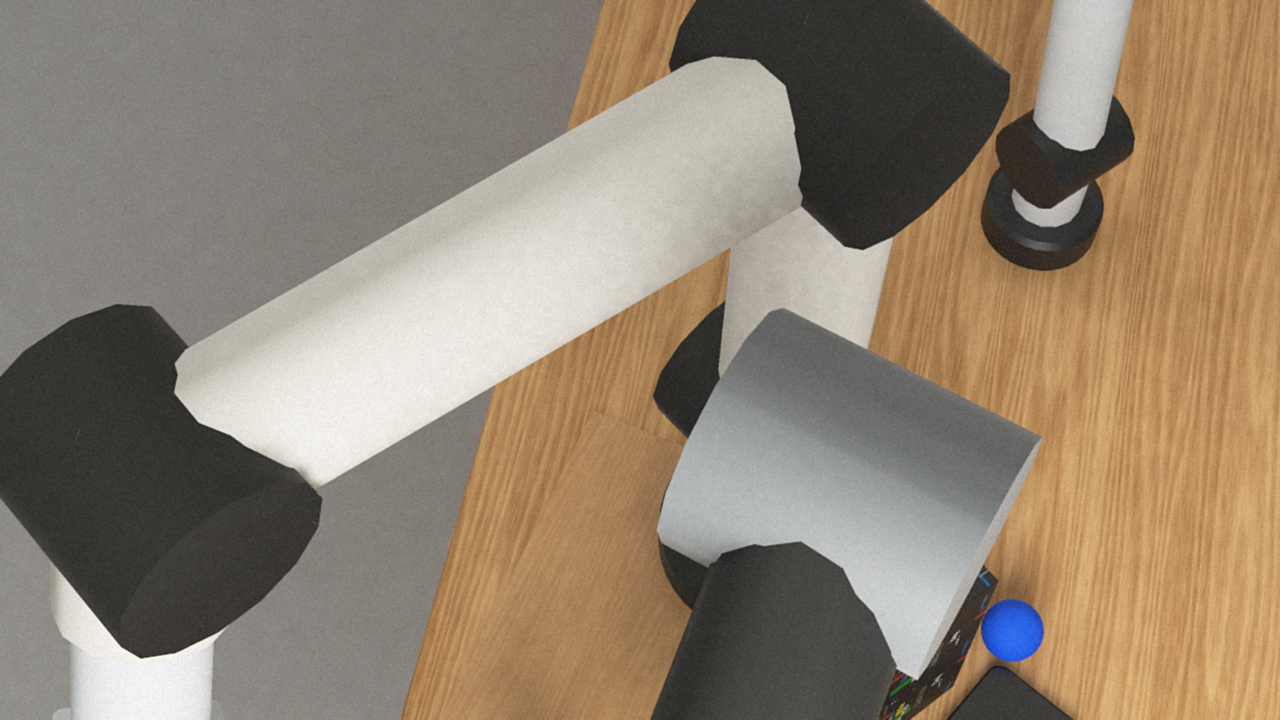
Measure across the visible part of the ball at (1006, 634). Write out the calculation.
True span: about 3.9 cm
Endpoints: (990, 651), (1033, 608)
Span in the image = sqrt((1033 - 990)^2 + (651 - 608)^2) = 61 px
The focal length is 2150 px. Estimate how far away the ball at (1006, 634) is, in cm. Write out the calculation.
Depth = focal length * true span / span in the image = 2150 * 3.9 / 61 = 137.5 cm
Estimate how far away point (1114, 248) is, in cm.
153.9
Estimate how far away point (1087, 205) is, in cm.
151.4
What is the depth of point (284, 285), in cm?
245.9
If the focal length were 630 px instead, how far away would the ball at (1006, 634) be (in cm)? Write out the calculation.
Depth = focal length * true span / span in the image = 630 * 3.9 / 61 = 40.3 cm
